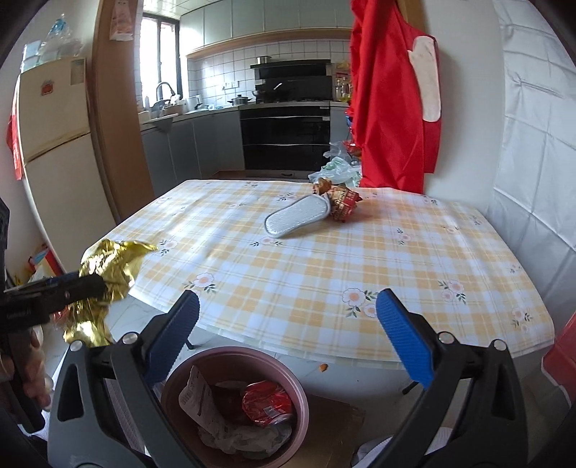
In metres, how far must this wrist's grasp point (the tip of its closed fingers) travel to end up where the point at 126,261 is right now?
0.151

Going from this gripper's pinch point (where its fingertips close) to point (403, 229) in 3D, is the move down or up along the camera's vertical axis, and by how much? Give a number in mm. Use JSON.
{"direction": "up", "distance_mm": 40}

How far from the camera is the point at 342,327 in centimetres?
29.5

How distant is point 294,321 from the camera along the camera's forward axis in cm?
31.0

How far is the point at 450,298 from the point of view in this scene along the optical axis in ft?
1.012

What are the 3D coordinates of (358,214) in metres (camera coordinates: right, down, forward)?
(0.186, -0.042, 0.575)

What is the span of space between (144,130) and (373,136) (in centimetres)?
149.6

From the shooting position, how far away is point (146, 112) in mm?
1351

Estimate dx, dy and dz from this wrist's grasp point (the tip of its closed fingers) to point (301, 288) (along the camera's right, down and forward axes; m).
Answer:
(0.020, 0.062, 0.238)

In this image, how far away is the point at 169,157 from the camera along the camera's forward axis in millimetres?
1565

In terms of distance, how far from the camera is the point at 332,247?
459mm

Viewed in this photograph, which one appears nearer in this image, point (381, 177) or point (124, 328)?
point (381, 177)

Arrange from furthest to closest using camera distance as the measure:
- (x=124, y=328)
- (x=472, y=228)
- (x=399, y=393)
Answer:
(x=124, y=328)
(x=399, y=393)
(x=472, y=228)

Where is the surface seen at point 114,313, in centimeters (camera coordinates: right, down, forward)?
(-91.1, 43.4, 82.7)

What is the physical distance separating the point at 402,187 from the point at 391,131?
0.200 meters

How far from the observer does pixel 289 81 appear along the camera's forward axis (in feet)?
6.879

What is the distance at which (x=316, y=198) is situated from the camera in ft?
1.739

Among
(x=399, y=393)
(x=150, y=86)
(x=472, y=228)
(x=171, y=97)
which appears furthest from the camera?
(x=171, y=97)

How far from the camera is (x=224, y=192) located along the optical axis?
755 millimetres

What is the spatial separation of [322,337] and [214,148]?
2362mm

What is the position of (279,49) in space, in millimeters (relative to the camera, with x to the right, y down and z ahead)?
(-111, -2156, 1982)

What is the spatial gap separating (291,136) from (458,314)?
6.854 feet

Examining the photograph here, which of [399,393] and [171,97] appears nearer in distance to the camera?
[399,393]

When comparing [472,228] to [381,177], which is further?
[381,177]

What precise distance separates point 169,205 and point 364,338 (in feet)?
2.328

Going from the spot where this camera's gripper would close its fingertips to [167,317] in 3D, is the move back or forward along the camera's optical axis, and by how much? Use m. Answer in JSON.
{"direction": "back", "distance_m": 0.051}

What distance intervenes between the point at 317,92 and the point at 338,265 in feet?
7.661
